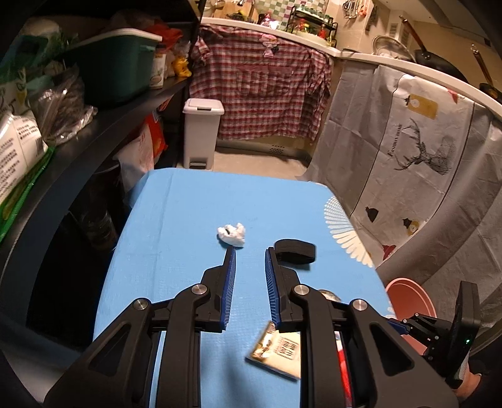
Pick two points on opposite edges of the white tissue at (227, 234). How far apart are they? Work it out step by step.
Real size ~ 4.2 cm
Edges: (217, 234), (244, 234)
Size in pixels = 244 - 217 = 27 px
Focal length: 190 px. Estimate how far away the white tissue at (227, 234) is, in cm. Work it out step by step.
Depth = focal length * real size / size in pixels = 190 * 4.2 / 27 = 29.6 cm
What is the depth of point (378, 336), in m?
0.05
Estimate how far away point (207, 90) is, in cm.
90.3
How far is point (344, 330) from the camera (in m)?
0.06
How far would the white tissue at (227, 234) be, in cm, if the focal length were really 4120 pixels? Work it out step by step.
Depth = focal length * real size / size in pixels = 4120 * 4.2 / 27 = 640.9 cm
